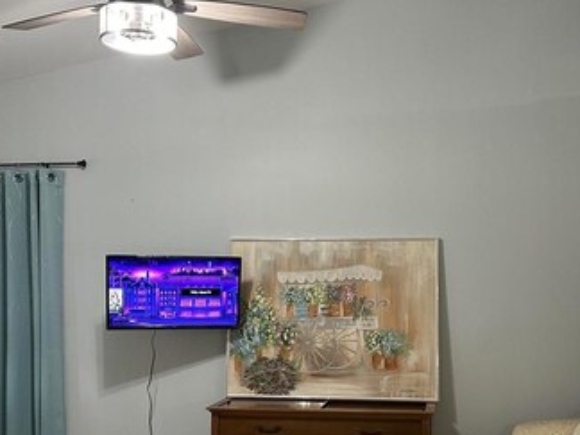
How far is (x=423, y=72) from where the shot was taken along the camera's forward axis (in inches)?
171

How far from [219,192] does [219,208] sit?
0.32 feet

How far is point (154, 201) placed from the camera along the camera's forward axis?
4.57 m

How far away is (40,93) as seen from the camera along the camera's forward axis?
4.73 m

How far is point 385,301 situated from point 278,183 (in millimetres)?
942

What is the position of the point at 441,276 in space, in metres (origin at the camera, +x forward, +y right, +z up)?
(4.20, 0.87, -0.34)

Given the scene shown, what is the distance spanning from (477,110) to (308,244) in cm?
123

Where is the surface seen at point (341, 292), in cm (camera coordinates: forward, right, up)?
(426, 30, -43)

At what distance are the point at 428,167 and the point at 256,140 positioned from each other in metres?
1.03

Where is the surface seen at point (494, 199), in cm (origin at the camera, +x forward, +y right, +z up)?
(418, 117, 10)

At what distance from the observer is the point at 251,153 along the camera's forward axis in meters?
4.49

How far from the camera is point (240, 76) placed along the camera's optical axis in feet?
14.9

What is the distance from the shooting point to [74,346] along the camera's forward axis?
15.0 ft

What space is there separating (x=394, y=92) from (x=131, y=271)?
1.81 meters

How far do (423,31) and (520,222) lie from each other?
4.06ft

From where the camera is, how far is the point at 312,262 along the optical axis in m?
4.32

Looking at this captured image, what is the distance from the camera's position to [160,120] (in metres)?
4.60

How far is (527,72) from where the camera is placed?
4.21 m
